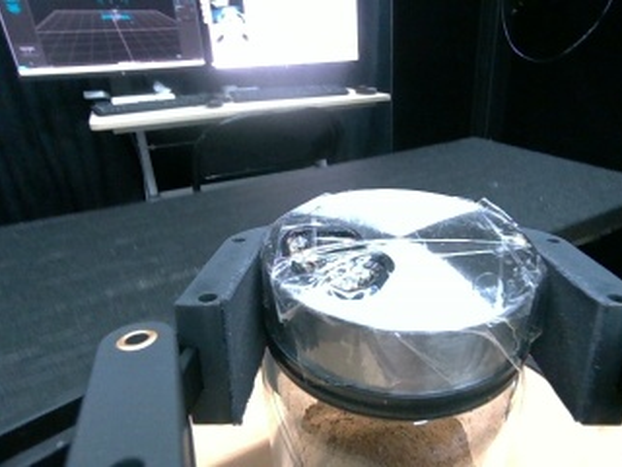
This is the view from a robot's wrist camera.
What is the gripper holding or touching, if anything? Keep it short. It's gripping a clear jar with brown contents by its silver lid.
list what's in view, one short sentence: A jar with a silver lid, black gripper jaws, a dark table, a chair, a white desk with keyboards, and two monitors.
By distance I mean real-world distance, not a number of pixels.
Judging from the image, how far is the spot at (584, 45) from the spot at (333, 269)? 134.4 centimetres
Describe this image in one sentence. A close-up wrist or gripper camera view shows a clear container with a shiny metallic lid between two black gripper jaws, with a dark table and a desk with monitors behind it.
